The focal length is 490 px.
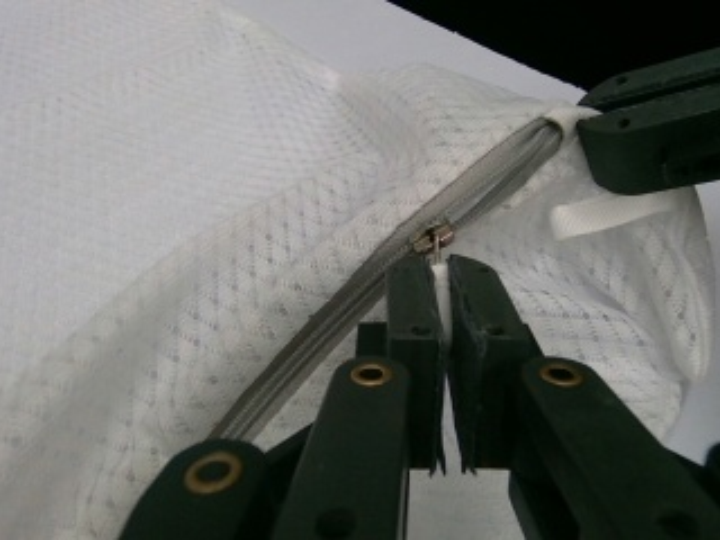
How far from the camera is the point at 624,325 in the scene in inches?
5.64

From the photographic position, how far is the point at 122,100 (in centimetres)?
22.7

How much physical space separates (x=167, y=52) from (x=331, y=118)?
98 mm

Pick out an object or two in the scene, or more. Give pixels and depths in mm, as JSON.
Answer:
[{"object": "metal slider", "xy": [435, 237], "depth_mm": 107}]

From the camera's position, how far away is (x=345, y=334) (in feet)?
0.375

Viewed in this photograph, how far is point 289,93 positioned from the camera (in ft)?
0.788

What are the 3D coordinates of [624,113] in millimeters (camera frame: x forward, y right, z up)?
(124, 69, 41)

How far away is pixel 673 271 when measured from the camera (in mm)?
137

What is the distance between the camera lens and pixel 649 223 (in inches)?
5.35

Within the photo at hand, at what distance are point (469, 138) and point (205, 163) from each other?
5.10 inches

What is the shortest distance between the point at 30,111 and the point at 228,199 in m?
0.103

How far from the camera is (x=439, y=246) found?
0.354 feet

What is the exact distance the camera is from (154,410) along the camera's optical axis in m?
0.111

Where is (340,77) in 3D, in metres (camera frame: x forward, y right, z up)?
(0.251, -0.009, 0.099)

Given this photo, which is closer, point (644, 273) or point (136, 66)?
point (644, 273)

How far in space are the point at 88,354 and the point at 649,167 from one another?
158 mm

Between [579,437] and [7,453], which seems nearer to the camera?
[579,437]

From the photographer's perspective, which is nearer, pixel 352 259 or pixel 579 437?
pixel 579 437
